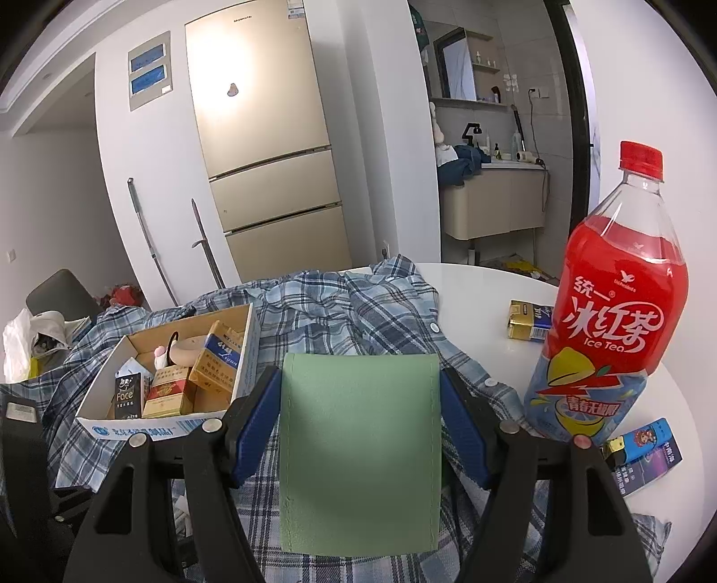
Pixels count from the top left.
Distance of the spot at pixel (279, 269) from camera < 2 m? yes
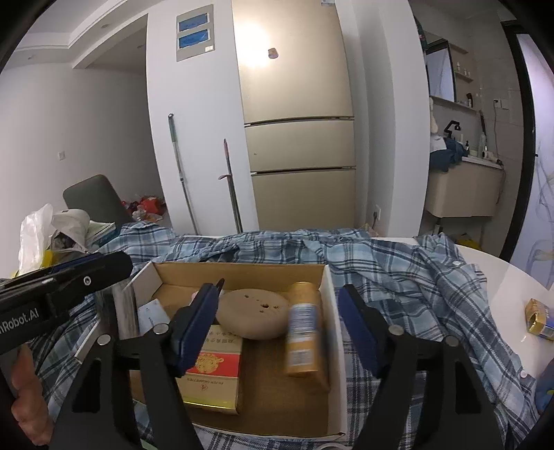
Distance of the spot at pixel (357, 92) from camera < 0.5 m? no
